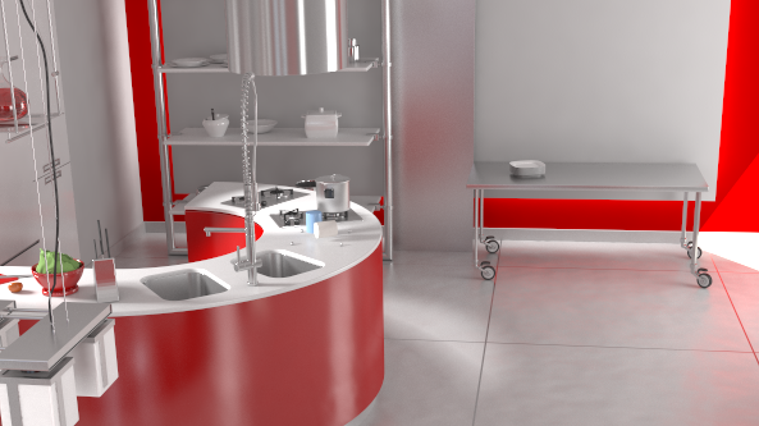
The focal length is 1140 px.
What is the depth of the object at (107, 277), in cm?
488.2
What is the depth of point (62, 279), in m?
4.938
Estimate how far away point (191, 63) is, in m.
7.998
